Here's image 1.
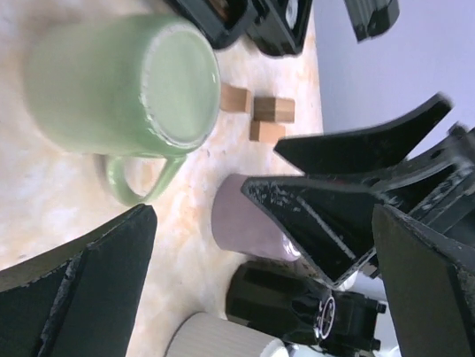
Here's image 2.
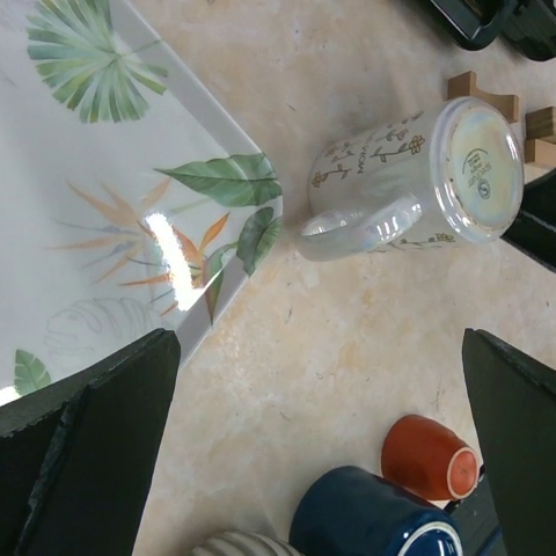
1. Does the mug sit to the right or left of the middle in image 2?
Right.
